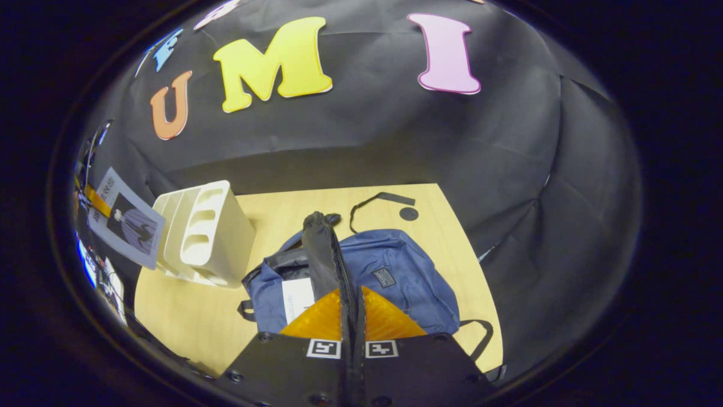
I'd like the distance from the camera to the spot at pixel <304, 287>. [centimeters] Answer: 35.3
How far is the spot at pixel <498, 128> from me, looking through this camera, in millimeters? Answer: 445
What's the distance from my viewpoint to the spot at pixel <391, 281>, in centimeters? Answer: 36.1
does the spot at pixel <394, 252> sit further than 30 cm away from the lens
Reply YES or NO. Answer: YES.
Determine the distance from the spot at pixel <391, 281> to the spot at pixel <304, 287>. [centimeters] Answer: 17.8
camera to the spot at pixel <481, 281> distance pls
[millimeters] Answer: 363
